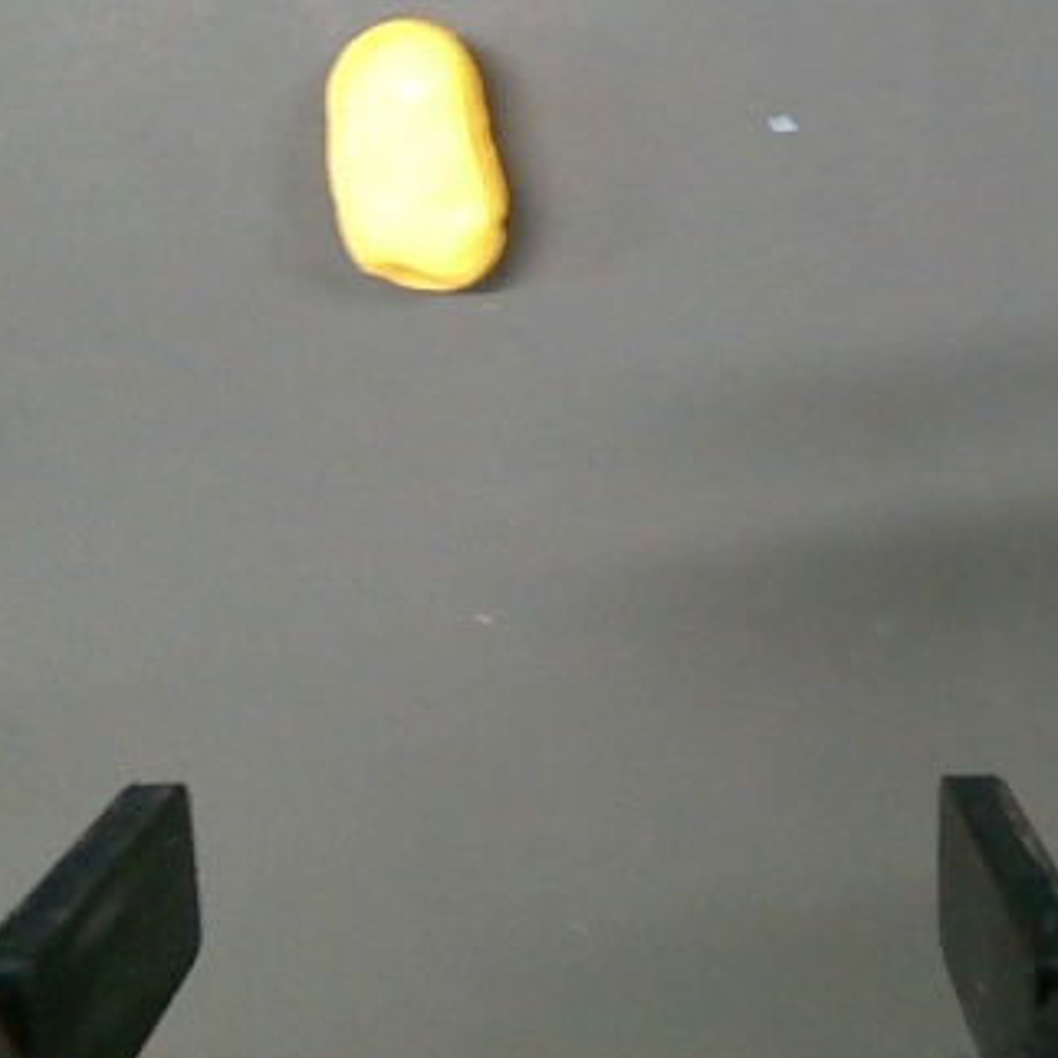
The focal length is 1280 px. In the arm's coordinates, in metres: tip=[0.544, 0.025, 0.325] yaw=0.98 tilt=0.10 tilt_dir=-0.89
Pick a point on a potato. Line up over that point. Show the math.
Potato: at (418, 156)
Where the gripper would land: (647, 390)
Offset right in the picture ≈ -0.073 m
Offset up in the picture ≈ 0.091 m
Picture right, in the arm's axes = (cos(yaw), sin(yaw)) = (cos(0.98), sin(0.98)) = (0.557, 0.830)
Picture up, in the arm's axes = (-sin(yaw), cos(yaw)) = (-0.830, 0.557)
Move = offset right × picture right + offset up × picture up = -0.073 × (0.557, 0.830) + 0.091 × (-0.830, 0.557) = (-0.116, -0.010) m
New position = tip + move = (0.544, 0.025) + (-0.116, -0.010) = (0.428, 0.015) m
Length of the move = √((-0.116)² + (-0.010)²) = 0.116 m
Lined up to begin with (within 0.02 m)? 0.116 ≥ 0.02, so no
